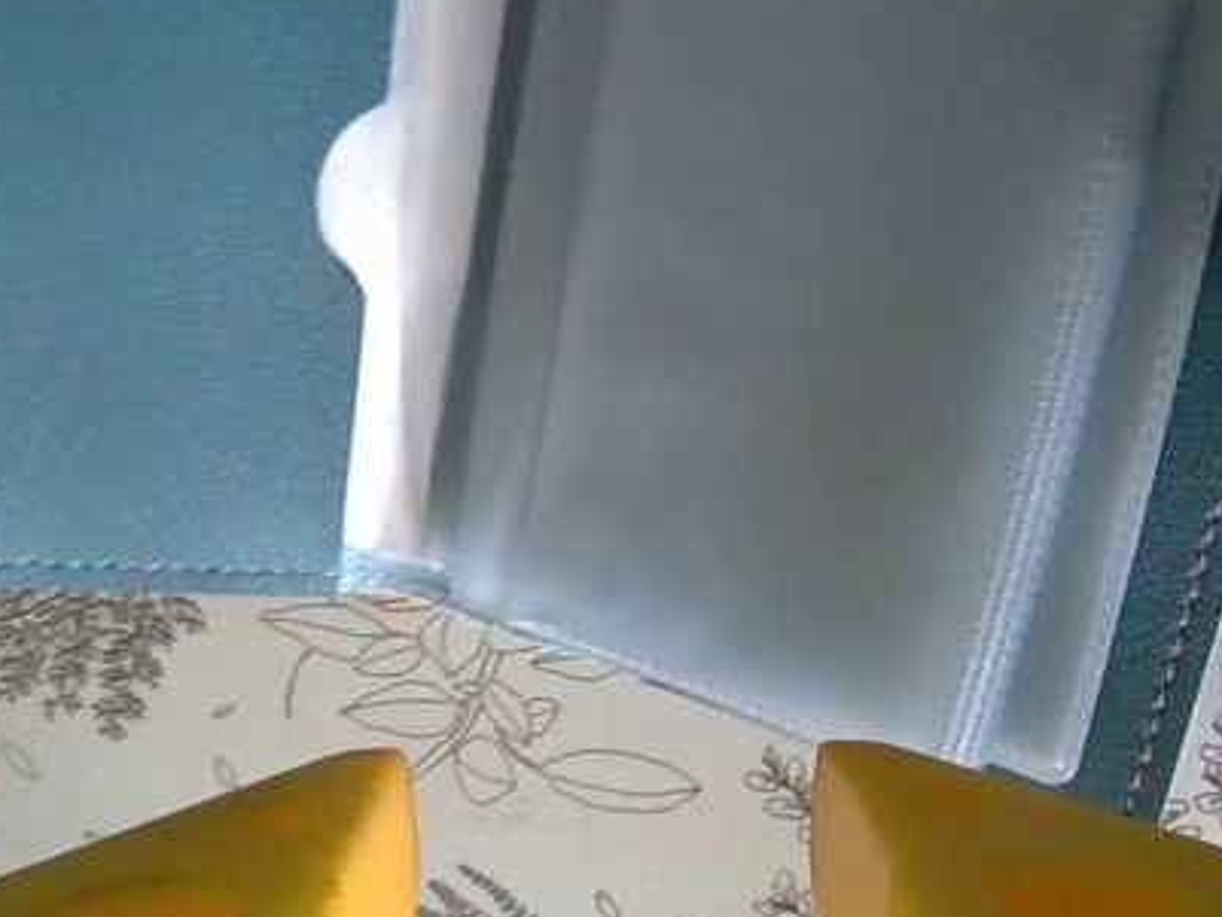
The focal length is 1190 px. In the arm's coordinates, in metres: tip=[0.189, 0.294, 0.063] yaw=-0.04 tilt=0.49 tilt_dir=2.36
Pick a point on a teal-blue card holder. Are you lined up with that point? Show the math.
Teal-blue card holder: pixel (135, 141)
Going straight down, the gripper lands at: (747, 634)
Error right in the picture ≈ -0.062 m
Error up in the picture ≈ 0.056 m
Picture right, in the arm's axes = (cos(yaw), sin(yaw)) = (cos(-0.04), sin(-0.04)) = (0.999, -0.040)
Picture up, in the arm's axes = (-sin(yaw), cos(yaw)) = (0.040, 0.999)
Move = error right × picture right + error up × picture up = -0.062 × (0.999, -0.040) + 0.056 × (0.040, 0.999) = (-0.060, 0.058) m
Target = tip + move = (0.189, 0.294) + (-0.060, 0.058) = (0.129, 0.352) m
Distance to move = √((-0.060)² + 0.058²) = 0.083 m
Lined up (within 0.02 m)? 0.083 ≥ 0.02, so no
